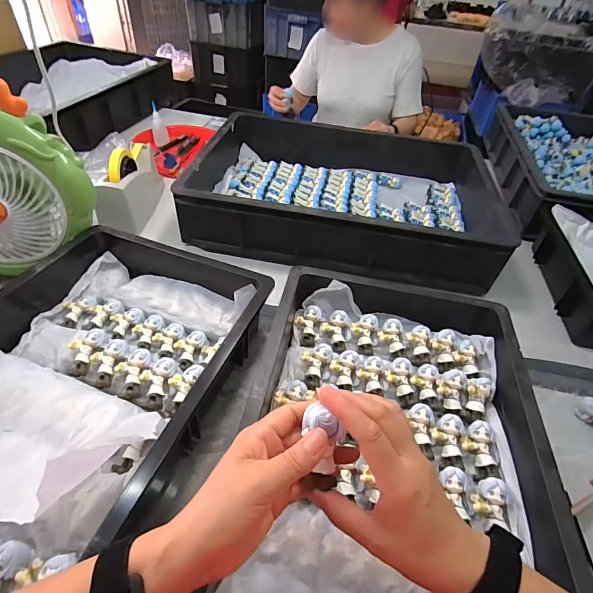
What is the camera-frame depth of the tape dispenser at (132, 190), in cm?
74.3
